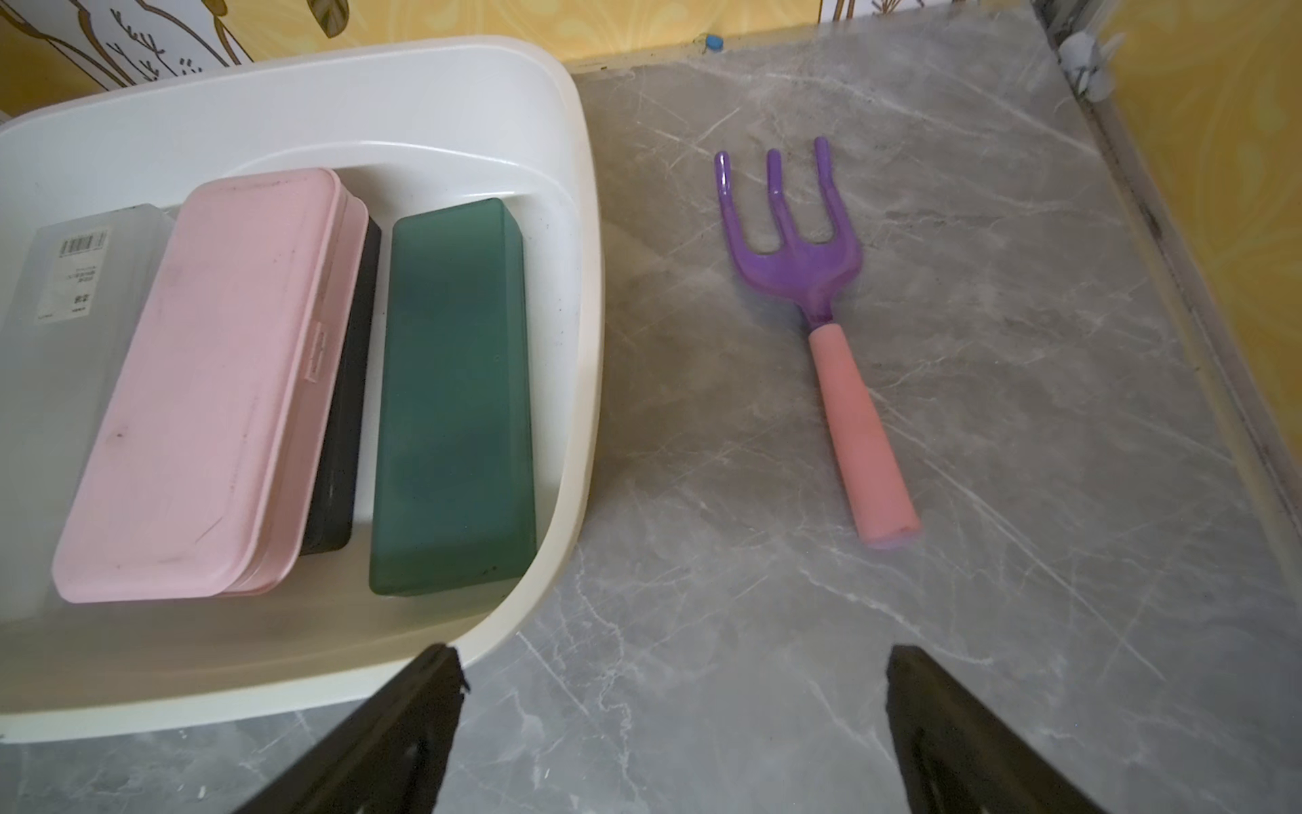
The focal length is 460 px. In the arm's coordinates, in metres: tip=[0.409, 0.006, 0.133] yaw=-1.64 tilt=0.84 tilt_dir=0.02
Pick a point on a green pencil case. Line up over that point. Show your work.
Green pencil case: at (450, 395)
Where the gripper would land: (688, 631)
Offset right in the picture ≈ -0.118 m
Offset up in the picture ≈ 0.101 m
Picture right, in the arm's axes = (cos(yaw), sin(yaw)) = (cos(-1.64), sin(-1.64)) = (-0.069, -0.998)
Picture up, in the arm's axes = (-sin(yaw), cos(yaw)) = (0.998, -0.069)
Move = offset right · picture right + offset up · picture up = -0.118 · (-0.069, -0.998) + 0.101 · (0.998, -0.069) = (0.109, 0.111) m
New position = tip + move = (0.409, 0.006) + (0.109, 0.111) = (0.518, 0.117) m
Length of the move = √(0.109² + 0.111²) = 0.156 m
Lined up before moving (within 0.02 m)? 0.156 ≥ 0.02, so no
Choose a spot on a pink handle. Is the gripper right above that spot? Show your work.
Pink handle: at (831, 338)
Where the gripper would land: (688, 631)
Offset right in the picture ≈ 0.075 m
Offset up in the picture ≈ 0.131 m
Picture right, in the arm's axes = (cos(yaw), sin(yaw)) = (cos(-1.64), sin(-1.64)) = (-0.069, -0.998)
Picture up, in the arm's axes = (-sin(yaw), cos(yaw)) = (0.998, -0.069)
Move = offset right · picture right + offset up · picture up = 0.075 · (-0.069, -0.998) + 0.131 · (0.998, -0.069) = (0.126, -0.084) m
New position = tip + move = (0.409, 0.006) + (0.126, -0.084) = (0.535, -0.078) m
Length of the move = √(0.126² + (-0.084)²) = 0.151 m
Lined up (within 0.02 m)? 0.151 ≥ 0.02, so no
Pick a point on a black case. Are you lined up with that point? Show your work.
Black case: at (345, 436)
Where the gripper would land: (688, 631)
Offset right in the picture ≈ -0.182 m
Offset up in the picture ≈ 0.087 m
Picture right, in the arm's axes = (cos(yaw), sin(yaw)) = (cos(-1.64), sin(-1.64)) = (-0.069, -0.998)
Picture up, in the arm's axes = (-sin(yaw), cos(yaw)) = (0.998, -0.069)
Move = offset right · picture right + offset up · picture up = -0.182 · (-0.069, -0.998) + 0.087 · (0.998, -0.069) = (0.099, 0.176) m
New position = tip + move = (0.409, 0.006) + (0.099, 0.176) = (0.508, 0.182) m
Length of the move = √(0.099² + 0.176²) = 0.202 m
Lined up (within 0.02 m)? 0.202 ≥ 0.02, so no
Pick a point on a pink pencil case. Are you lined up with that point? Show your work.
Pink pencil case: at (211, 382)
Where the gripper would land: (688, 631)
Offset right in the picture ≈ -0.217 m
Offset up in the picture ≈ 0.097 m
Picture right, in the arm's axes = (cos(yaw), sin(yaw)) = (cos(-1.64), sin(-1.64)) = (-0.069, -0.998)
Picture up, in the arm's axes = (-sin(yaw), cos(yaw)) = (0.998, -0.069)
Move = offset right · picture right + offset up · picture up = -0.217 · (-0.069, -0.998) + 0.097 · (0.998, -0.069) = (0.112, 0.210) m
New position = tip + move = (0.409, 0.006) + (0.112, 0.210) = (0.521, 0.216) m
Length of the move = √(0.112² + 0.210²) = 0.238 m
Lined up (within 0.02 m)? 0.238 ≥ 0.02, so no
